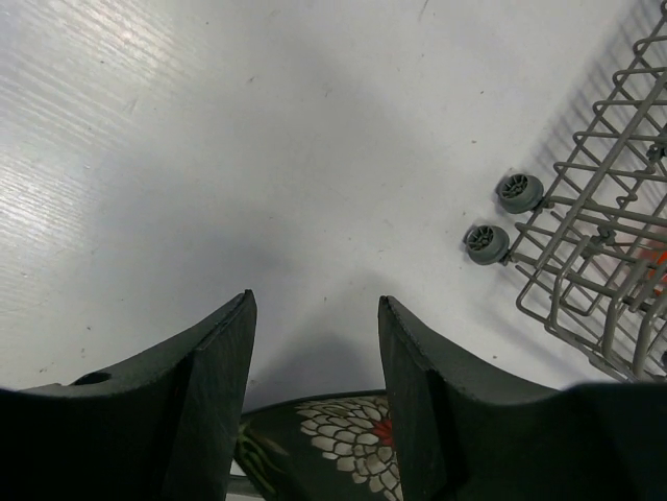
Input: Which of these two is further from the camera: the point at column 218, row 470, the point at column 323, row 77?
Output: It would be the point at column 323, row 77.
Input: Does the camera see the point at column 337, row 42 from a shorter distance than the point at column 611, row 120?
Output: Yes.
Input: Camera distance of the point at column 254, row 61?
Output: Somewhere near 9.6 inches.
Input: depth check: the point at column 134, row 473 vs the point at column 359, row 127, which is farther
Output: The point at column 359, row 127 is further away.
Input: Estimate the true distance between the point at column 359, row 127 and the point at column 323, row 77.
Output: Straight line: 1.6 inches.
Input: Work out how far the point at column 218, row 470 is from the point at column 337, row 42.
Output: I'd say 9.8 inches.
